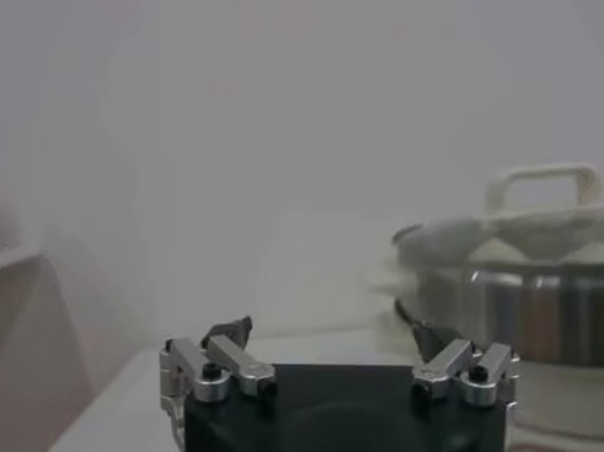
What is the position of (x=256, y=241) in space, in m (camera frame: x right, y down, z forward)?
(-0.081, 0.028, 0.739)

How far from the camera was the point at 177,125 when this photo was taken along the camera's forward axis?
27.91 inches

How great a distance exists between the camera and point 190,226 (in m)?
0.74

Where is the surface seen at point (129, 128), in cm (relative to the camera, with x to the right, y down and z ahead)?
(-29.7, -16.9, 71.0)

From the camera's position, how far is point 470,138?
704 mm

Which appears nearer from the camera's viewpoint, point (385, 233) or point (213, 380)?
point (213, 380)

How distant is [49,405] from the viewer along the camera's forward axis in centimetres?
80.1

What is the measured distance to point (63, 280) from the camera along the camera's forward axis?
29.81 inches

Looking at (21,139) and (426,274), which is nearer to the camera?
(426,274)

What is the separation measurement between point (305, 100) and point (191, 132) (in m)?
0.21

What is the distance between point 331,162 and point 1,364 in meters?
0.73

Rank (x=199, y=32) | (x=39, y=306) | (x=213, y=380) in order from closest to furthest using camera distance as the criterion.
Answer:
(x=213, y=380)
(x=199, y=32)
(x=39, y=306)

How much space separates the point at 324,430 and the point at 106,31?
75.7cm

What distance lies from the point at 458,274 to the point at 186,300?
0.57 meters

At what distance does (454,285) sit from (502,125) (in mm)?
504

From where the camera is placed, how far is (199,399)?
148 millimetres

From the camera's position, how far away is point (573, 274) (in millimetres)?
261

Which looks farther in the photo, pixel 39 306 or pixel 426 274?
pixel 39 306

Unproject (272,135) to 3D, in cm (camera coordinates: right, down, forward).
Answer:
(-5.1, -15.7, 71.0)

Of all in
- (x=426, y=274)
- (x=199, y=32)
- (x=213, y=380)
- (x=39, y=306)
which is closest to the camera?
(x=213, y=380)

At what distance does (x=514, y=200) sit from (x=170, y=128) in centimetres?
62.7

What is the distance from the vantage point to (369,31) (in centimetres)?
67.9

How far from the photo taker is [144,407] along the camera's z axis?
567 millimetres
